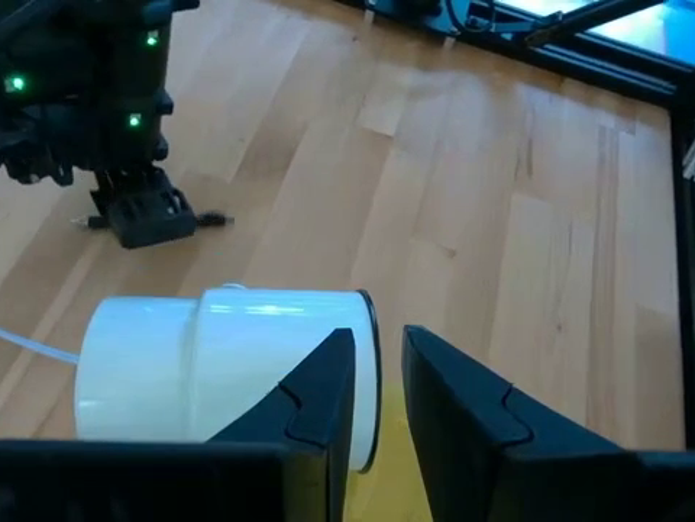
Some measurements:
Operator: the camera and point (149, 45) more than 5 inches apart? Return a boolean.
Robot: true
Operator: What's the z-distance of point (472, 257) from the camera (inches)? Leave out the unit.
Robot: 19.1
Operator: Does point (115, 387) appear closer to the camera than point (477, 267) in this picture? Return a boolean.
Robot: true
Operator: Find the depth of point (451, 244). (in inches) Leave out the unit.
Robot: 19.2
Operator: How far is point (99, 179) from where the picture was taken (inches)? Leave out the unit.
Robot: 14.3
